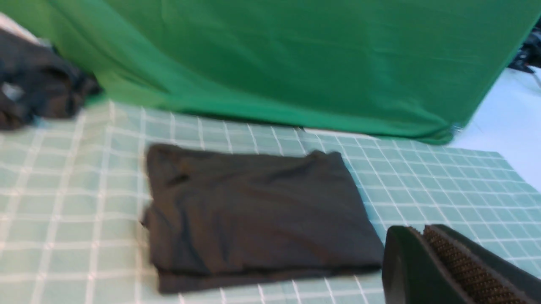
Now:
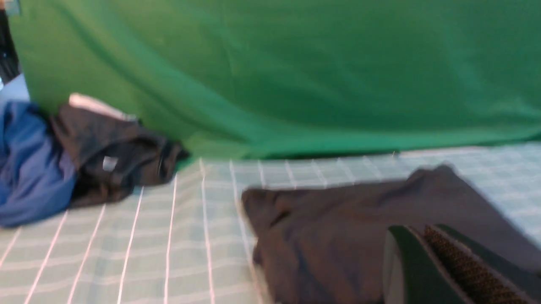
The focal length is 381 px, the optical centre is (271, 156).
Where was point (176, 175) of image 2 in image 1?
[84, 112]
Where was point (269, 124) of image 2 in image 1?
[189, 78]
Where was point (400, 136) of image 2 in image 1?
[309, 114]
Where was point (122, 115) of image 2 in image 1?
[35, 39]
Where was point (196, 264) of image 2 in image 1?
[85, 213]
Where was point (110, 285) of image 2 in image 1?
out of view
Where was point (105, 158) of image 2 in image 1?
[8, 84]
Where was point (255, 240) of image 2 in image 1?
[149, 197]
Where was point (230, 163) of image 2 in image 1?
[142, 110]
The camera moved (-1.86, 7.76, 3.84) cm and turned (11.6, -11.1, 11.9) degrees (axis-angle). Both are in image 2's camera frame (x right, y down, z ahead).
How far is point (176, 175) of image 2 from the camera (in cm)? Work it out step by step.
Match in image 1: (84, 112)
Lens distortion: small
Corrected for the turn = (84, 112) rotated by (-11.6, 11.1, -11.9) degrees = (171, 219)
Shift in y = 219 - 175 = 44 px
Pixels from centre = 219 - 156 = 63 px
Depth = (focal length * move down - pixels from centre * move ahead) / shift = (381 * 7.76 - 63 * 3.84) / 44 = (2956.56 - 241.92) / 44 = 2714.64 / 44 = 61.7 cm
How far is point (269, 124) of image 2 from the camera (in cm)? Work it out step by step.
Match in image 1: (189, 78)
Lens distortion: small
Corrected for the turn = (189, 78) rotated by (-11.6, 11.1, -11.9) degrees = (259, 167)
Shift in y = 167 - 124 = 43 px
Pixels from centre = 167 - 156 = 11 px
Depth = (focal length * move down - pixels from centre * move ahead) / shift = (381 * 7.76 - 11 * 3.84) / 43 = (2956.56 - 42.24) / 43 = 2914.32 / 43 = 67.8 cm
